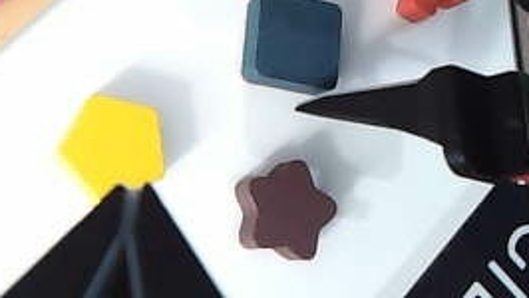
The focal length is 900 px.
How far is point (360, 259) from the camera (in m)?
0.310
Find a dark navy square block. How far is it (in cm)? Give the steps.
Pixel: (293, 30)
Edge pixels: (245, 37), (338, 46)
Span in the image = sqrt((338 - 245)**2 + (46 - 37)**2) = 93 px
Real span ~ 3.2 cm
Distance = focal length * real span / span in the image = 900 * 3.2 / 93 = 31.0 cm
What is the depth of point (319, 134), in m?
0.314
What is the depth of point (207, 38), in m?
0.305
